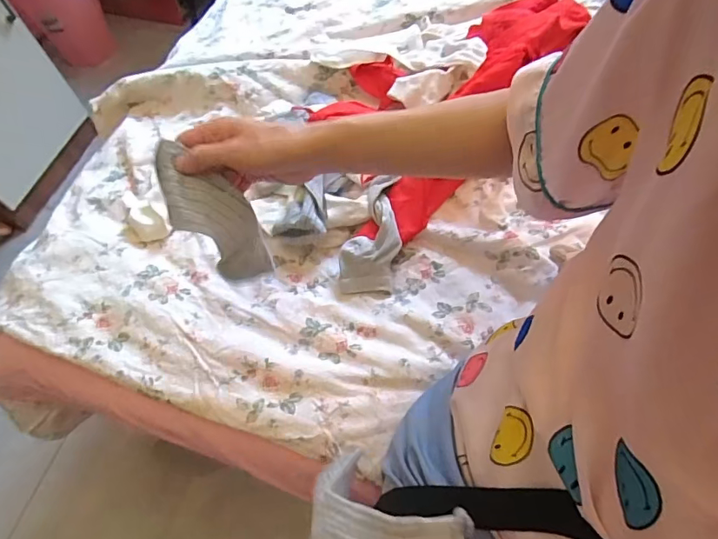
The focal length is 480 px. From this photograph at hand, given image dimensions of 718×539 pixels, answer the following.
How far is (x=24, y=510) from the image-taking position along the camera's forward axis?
44.27 inches

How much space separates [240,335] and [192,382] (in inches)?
3.00

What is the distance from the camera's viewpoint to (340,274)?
2.045 ft

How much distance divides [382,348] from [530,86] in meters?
0.337

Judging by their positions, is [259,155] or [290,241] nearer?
[259,155]

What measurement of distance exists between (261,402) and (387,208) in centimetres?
28.9

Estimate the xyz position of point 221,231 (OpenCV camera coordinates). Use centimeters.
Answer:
(-12.1, -3.3, 42.6)

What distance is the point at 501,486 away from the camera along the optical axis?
38.8cm

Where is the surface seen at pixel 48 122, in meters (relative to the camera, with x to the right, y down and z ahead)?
(-0.938, -0.445, 1.463)

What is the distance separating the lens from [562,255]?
1.936 ft

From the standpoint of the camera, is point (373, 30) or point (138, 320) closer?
point (138, 320)

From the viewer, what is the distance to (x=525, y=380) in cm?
37.7

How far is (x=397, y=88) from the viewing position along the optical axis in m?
0.739

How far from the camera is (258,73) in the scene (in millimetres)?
793

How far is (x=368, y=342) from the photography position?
0.585m

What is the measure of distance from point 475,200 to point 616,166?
37.7 cm

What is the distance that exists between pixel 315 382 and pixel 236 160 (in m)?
0.274

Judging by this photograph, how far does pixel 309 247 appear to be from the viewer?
2.150ft

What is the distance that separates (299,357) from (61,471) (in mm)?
969

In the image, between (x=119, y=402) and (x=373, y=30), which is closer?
(x=119, y=402)

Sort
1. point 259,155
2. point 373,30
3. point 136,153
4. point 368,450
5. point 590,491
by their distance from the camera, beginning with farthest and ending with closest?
point 373,30 > point 136,153 > point 368,450 > point 259,155 > point 590,491

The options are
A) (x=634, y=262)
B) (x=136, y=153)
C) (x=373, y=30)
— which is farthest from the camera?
(x=373, y=30)

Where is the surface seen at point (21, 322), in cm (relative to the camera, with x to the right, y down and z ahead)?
(-44.1, 6.9, 63.3)
